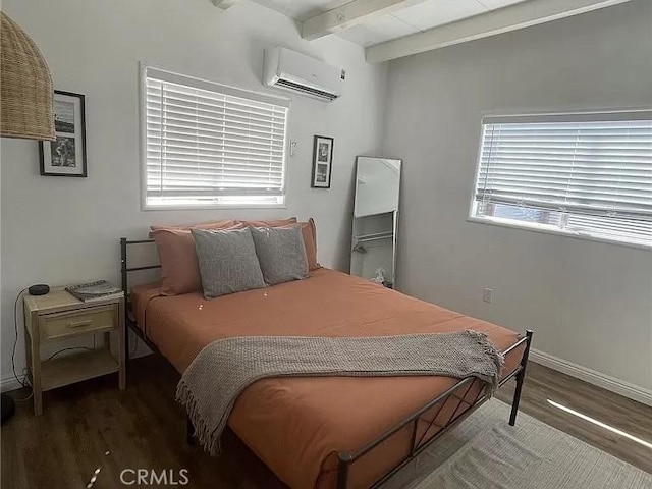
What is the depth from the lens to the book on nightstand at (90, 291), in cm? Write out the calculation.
Edge pixels: (64, 289), (123, 295)
Physical span parallel to the image plane ≈ 34.4 cm
Span in the image = √((123 - 64)² + (295 - 289)²) = 59 px
Focal length ≈ 390 px
Distance = focal length · physical span / span in the image = 390 · 34.4 / 59 = 227.4 cm
